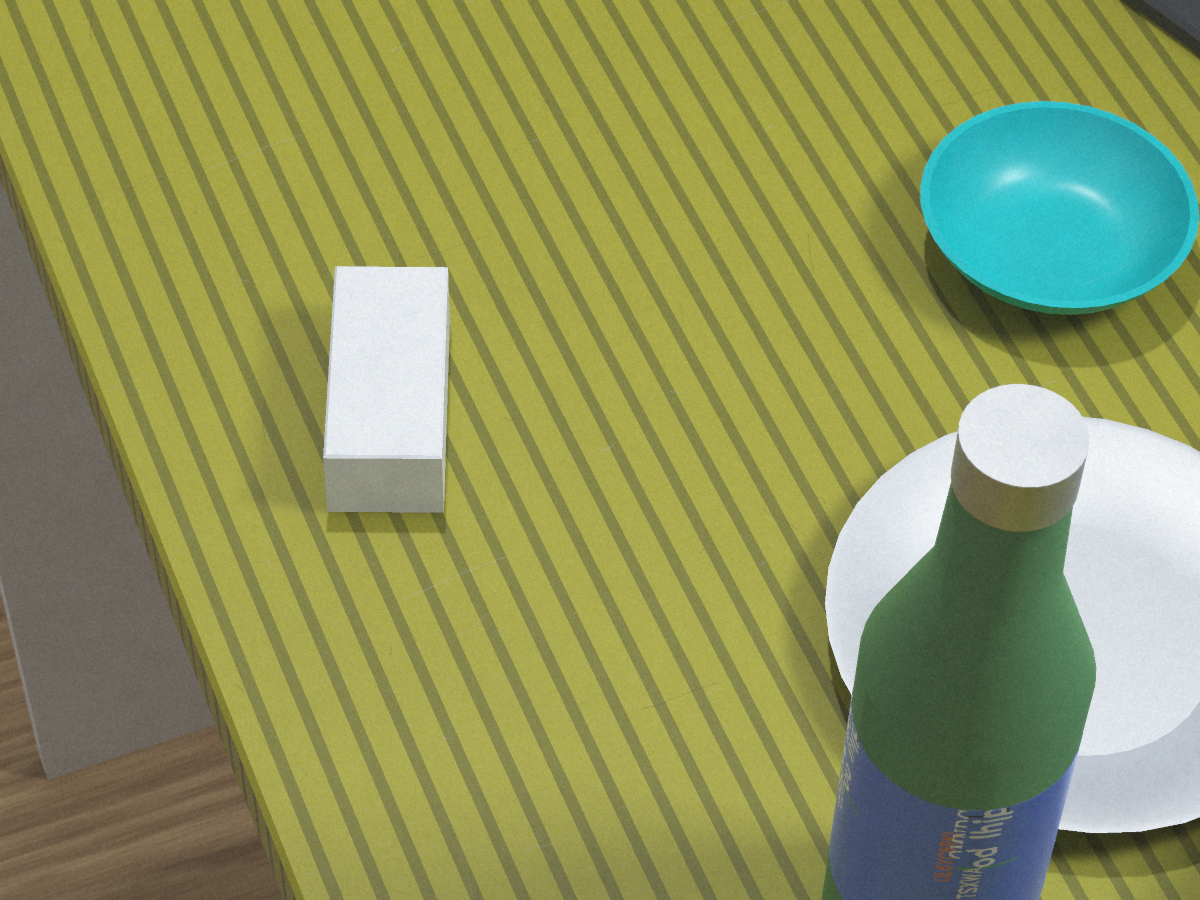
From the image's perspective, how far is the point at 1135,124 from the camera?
3.471ft

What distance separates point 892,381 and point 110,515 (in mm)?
738

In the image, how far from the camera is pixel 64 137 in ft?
3.54

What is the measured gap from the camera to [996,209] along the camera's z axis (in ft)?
3.48

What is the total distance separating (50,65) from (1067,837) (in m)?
0.46

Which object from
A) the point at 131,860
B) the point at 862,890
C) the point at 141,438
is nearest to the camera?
the point at 862,890

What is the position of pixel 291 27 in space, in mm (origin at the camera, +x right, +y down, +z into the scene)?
(-111, -151, 1113)

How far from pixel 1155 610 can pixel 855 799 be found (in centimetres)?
18.3

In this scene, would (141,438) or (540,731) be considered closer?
(540,731)

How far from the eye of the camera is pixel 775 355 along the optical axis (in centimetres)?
102.4

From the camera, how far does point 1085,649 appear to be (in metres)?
0.77

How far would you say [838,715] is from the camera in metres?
0.94

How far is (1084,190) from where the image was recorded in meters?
1.06

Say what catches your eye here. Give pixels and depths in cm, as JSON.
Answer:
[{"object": "bottle", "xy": [972, 677], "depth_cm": 75.4}, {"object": "bowl", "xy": [1059, 206], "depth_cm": 106.2}]

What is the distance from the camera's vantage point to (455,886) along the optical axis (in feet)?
2.95

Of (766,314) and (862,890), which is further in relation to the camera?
(766,314)

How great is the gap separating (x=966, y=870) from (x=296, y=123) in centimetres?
40.8

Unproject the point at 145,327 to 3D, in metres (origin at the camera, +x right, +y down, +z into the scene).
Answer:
(-0.150, -0.040, 1.027)
